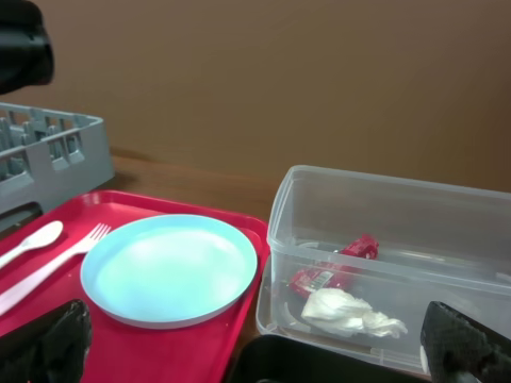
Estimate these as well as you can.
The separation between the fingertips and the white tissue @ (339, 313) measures twenty-two centimetres.
